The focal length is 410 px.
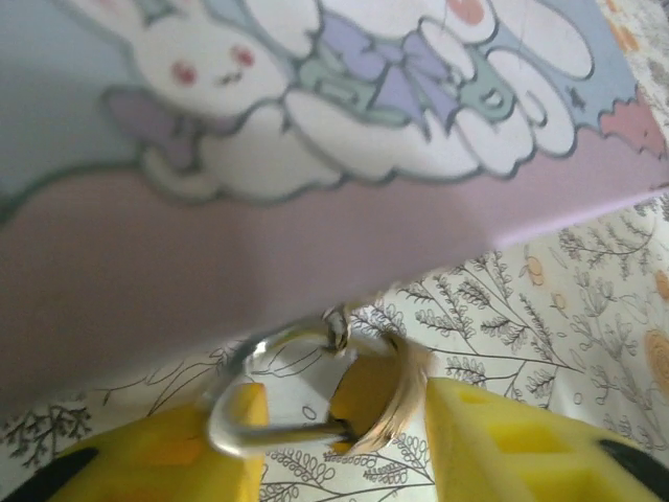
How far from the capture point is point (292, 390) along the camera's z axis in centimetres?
10.7

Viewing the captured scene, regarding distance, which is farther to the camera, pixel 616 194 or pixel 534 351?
pixel 534 351

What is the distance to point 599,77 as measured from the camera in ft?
0.281

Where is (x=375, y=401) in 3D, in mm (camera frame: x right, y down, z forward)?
(10, 38, 103)

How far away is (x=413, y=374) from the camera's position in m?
0.107

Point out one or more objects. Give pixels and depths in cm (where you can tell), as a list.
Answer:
- pastel tin box [261, 209]
- brass padlock [385, 403]: 10.0 cm

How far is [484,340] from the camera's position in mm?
150

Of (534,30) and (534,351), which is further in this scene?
(534,351)

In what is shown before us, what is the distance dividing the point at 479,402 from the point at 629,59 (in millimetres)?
425

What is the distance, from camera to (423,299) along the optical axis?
0.464 feet

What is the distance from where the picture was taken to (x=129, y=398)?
8.8cm

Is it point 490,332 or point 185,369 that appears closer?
point 185,369

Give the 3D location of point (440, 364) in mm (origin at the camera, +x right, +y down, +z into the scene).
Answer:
(34, 38, 136)

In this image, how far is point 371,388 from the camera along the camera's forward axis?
0.347 feet

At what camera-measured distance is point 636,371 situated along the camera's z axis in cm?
19.8

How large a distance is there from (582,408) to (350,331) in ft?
0.383

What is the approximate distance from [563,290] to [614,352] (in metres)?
0.041

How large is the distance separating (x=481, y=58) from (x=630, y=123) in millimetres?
48
